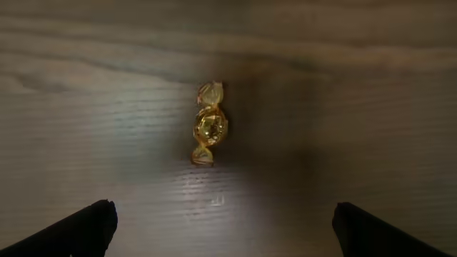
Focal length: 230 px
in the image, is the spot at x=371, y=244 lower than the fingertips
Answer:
yes
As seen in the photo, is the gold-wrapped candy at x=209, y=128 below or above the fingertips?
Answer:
above
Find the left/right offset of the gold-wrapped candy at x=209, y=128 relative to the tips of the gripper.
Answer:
left: 1.3 centimeters
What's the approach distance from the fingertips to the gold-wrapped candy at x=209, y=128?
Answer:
about 6.5 centimeters
